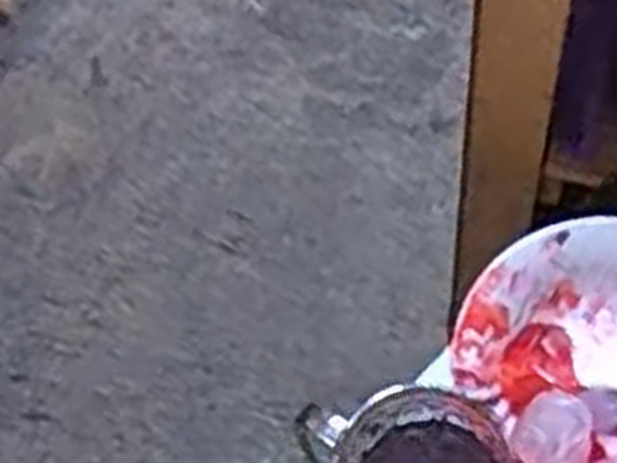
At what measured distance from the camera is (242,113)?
5.334 feet

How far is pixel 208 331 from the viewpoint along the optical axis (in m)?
1.50

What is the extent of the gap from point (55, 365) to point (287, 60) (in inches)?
18.86

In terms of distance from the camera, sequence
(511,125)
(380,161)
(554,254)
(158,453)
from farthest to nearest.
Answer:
(380,161)
(158,453)
(511,125)
(554,254)

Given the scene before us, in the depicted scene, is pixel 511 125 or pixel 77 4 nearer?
pixel 511 125

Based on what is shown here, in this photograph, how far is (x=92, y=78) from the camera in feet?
5.46

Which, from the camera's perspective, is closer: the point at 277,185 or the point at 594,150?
the point at 594,150

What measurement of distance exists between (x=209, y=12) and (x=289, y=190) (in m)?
0.28

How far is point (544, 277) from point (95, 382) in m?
0.90

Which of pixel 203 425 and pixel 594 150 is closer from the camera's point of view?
pixel 594 150

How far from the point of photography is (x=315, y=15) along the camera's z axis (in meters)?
1.68

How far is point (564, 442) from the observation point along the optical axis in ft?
1.67

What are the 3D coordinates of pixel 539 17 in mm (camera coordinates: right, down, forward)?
(117, -108, 650)

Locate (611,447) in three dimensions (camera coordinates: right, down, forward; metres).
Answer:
(0.139, 0.099, 0.582)

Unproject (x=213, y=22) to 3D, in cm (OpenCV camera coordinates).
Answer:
(-11.9, -26.6, 168.9)

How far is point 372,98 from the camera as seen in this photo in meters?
1.61

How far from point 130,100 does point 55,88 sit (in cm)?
9.4

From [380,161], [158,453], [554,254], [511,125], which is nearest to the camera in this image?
[554,254]

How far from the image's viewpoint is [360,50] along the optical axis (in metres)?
1.65

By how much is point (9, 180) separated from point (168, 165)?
0.19 metres

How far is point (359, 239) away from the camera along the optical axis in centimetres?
153.5

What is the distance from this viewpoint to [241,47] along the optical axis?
5.480 feet

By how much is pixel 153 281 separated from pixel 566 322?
36.85 inches
